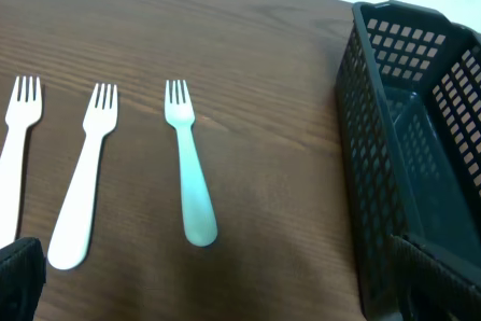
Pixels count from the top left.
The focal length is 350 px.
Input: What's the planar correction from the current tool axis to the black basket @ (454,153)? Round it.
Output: Go 21 cm to the right and 9 cm down.
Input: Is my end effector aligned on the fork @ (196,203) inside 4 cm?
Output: no
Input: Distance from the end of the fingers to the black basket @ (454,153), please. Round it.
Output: Something like 31 cm.
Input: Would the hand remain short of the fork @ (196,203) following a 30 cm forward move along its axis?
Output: no
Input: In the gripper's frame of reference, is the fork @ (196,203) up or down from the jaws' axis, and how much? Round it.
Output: The TCP, moving up or down in the end effector's frame to center on the fork @ (196,203), needs to go 9 cm down.
